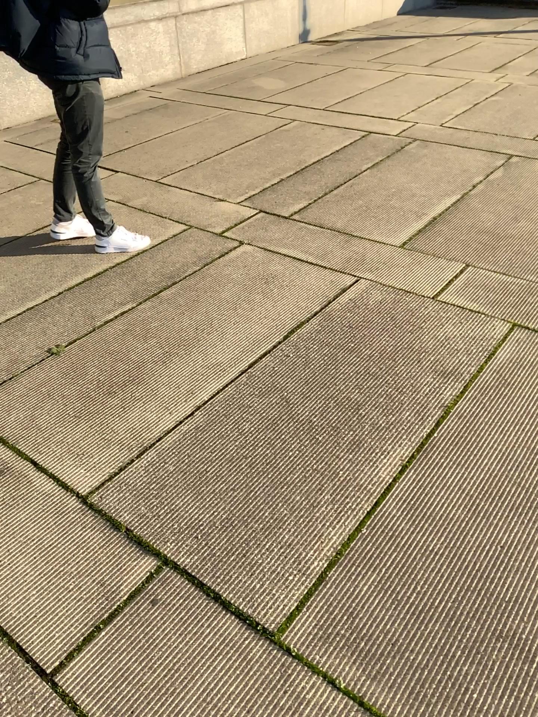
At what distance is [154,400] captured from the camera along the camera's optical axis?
7.26 ft

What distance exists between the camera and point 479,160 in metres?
4.23

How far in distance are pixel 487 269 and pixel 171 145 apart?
9.76 feet

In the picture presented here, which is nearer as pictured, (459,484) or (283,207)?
(459,484)

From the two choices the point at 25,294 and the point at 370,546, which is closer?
the point at 370,546

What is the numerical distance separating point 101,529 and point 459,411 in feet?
4.12

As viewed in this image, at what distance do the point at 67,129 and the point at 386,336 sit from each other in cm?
177

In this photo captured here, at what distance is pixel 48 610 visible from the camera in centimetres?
154

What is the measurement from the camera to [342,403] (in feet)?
7.05

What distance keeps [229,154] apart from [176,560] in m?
3.62

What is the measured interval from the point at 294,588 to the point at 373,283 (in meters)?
1.67

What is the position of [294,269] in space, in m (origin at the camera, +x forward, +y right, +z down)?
(3.01, 0.13, -0.42)

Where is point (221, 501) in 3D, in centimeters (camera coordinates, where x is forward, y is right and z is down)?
(180, -14, 46)

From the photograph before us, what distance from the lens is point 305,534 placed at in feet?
5.56

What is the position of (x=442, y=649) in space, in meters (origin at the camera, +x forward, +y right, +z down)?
(1.41, 0.42, 0.71)

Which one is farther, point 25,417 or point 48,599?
point 25,417

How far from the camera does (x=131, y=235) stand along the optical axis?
3363 millimetres

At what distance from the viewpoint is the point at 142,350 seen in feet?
8.16

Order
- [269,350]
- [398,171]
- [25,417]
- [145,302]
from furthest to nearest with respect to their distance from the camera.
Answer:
[398,171]
[145,302]
[269,350]
[25,417]

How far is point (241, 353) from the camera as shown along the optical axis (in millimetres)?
2439

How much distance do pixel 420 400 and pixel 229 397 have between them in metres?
0.70

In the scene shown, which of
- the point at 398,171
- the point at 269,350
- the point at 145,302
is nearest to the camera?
the point at 269,350

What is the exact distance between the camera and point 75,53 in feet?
8.32
